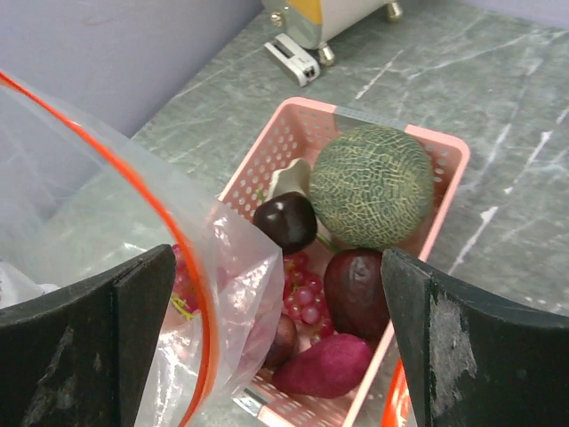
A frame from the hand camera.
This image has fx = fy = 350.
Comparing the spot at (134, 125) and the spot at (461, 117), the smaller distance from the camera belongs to the spot at (461, 117).
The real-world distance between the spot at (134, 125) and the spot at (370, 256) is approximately 18.8 inches.
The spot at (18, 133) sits 19.0 inches from the camera.
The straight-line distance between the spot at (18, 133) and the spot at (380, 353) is 21.4 inches.
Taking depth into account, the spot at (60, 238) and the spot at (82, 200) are 2.6 inches apart.
